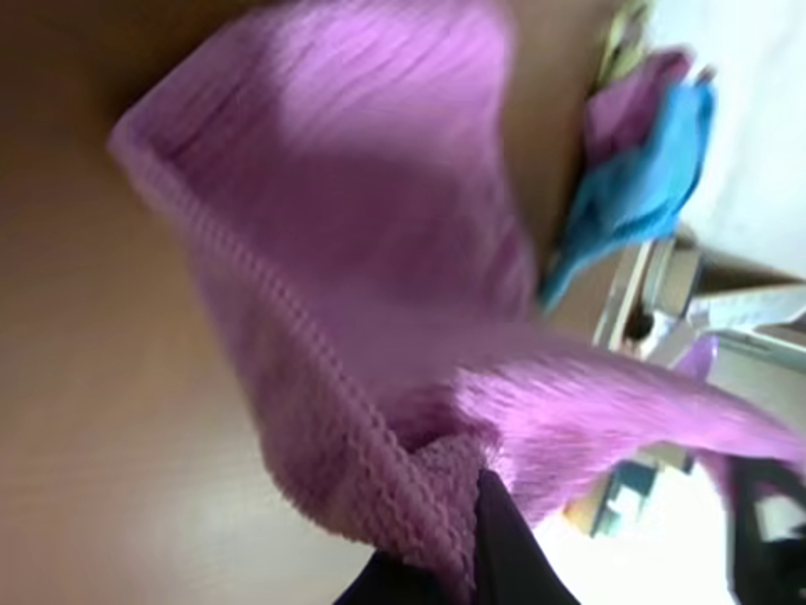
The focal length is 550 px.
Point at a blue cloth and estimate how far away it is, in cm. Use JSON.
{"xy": [635, 192], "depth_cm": 44.4}
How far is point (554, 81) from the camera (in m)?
0.359
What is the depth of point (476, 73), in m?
0.242
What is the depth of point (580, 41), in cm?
38.3
